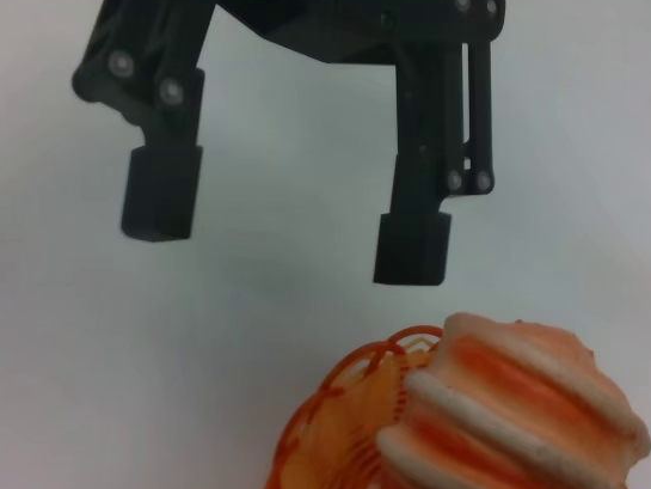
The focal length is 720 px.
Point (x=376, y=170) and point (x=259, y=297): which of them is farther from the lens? point (x=376, y=170)
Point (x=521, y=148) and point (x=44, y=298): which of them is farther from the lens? point (x=521, y=148)
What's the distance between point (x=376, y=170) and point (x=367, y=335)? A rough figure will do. 85 mm
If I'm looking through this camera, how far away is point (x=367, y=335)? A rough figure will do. 305 mm
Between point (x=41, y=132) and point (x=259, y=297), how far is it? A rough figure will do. 111 mm
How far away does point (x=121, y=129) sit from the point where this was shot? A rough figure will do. 308 mm
